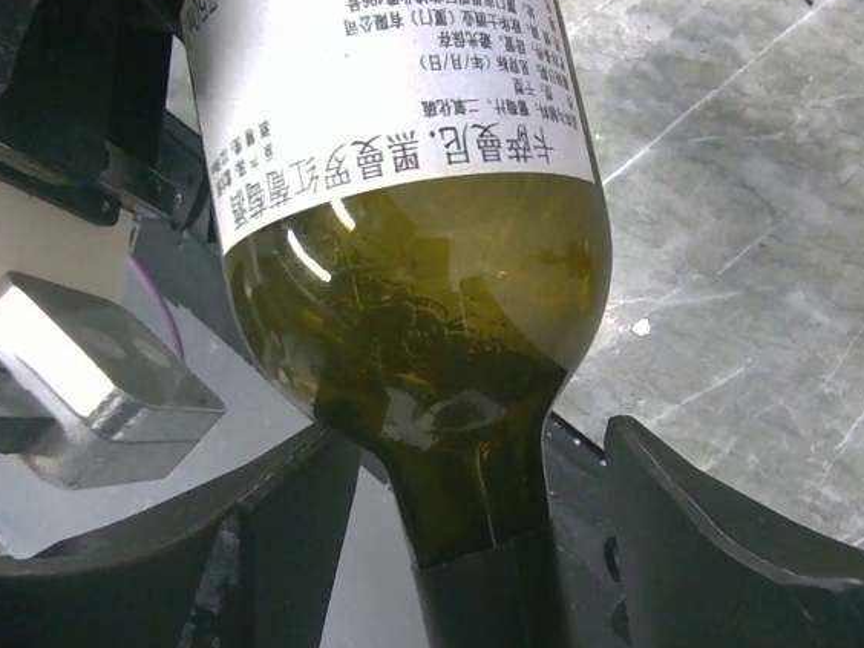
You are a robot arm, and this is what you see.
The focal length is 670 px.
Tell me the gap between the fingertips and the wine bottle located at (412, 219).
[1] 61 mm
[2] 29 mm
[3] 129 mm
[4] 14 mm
1
